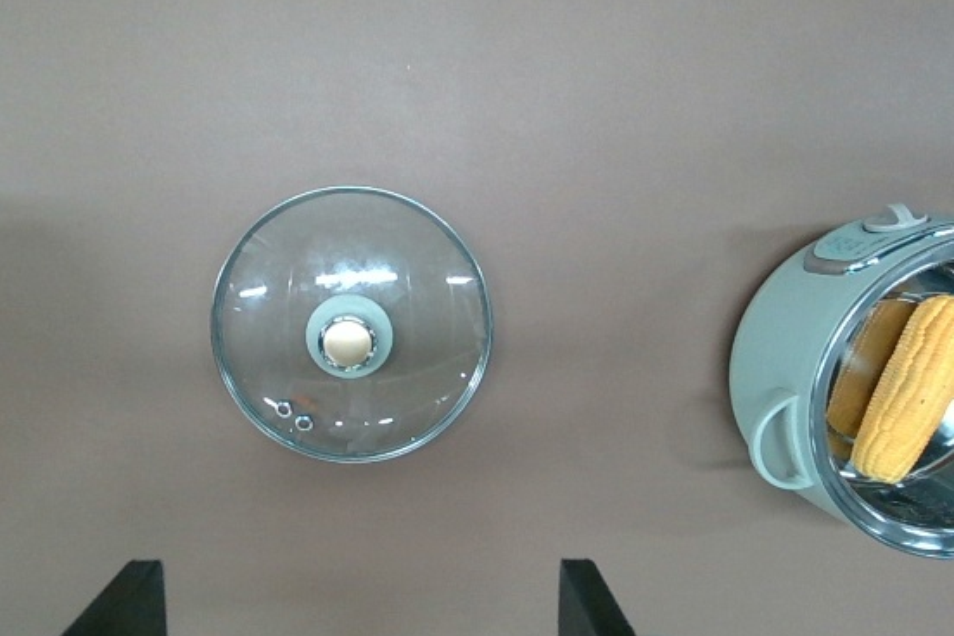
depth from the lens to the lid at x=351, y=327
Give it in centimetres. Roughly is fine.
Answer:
52 cm
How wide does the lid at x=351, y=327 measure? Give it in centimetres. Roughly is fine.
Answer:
24 cm
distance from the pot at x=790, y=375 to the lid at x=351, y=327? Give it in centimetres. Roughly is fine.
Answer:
33 cm
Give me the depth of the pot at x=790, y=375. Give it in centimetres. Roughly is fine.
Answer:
50 cm
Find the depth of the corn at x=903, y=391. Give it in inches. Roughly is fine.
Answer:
19 in
